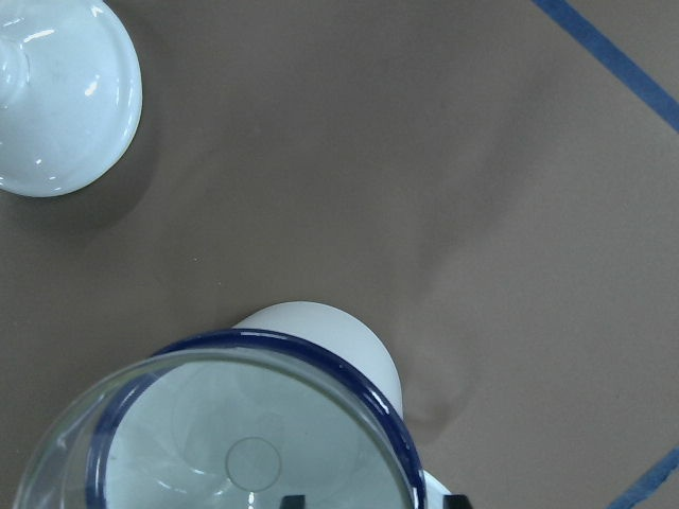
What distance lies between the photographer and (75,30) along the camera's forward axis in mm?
233

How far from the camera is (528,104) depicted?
0.755 ft

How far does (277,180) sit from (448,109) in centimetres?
9.0

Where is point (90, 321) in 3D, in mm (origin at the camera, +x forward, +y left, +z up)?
(263, 133, -35)

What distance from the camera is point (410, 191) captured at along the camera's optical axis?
0.239m

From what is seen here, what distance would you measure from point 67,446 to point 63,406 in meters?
0.109

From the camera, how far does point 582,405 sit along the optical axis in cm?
23.7

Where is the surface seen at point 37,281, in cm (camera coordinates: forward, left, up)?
(26.6, 16.3, -1.4)

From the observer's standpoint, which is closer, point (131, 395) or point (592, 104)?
point (131, 395)

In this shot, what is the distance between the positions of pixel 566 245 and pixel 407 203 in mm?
77

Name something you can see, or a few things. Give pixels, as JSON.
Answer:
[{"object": "clear funnel", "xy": [249, 425]}]

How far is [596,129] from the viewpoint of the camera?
22.7 cm

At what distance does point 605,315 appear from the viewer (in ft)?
0.764

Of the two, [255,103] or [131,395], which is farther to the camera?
[255,103]

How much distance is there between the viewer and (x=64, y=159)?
23.9 centimetres

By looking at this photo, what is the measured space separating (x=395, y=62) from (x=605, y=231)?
0.418ft

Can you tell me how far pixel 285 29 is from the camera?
0.241 metres

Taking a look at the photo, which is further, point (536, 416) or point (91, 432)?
point (536, 416)
